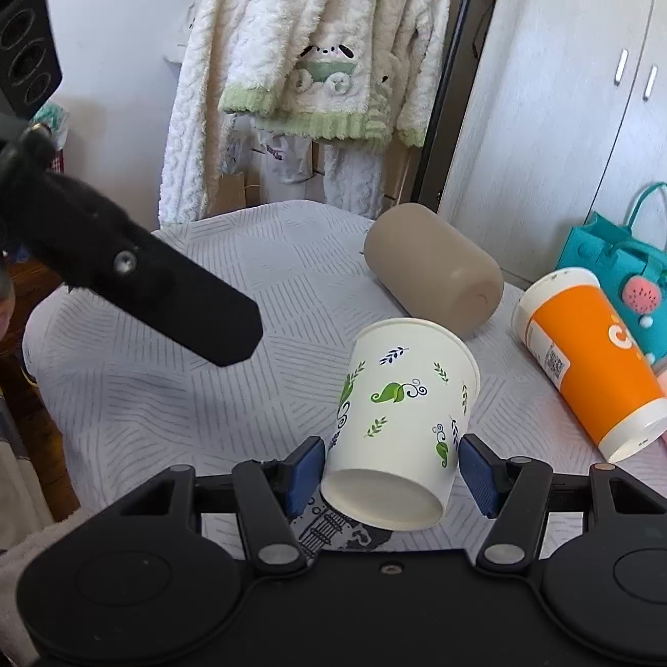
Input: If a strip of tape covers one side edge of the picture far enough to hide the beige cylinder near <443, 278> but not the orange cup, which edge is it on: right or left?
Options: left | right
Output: left
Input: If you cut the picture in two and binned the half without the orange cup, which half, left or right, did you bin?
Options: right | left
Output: left
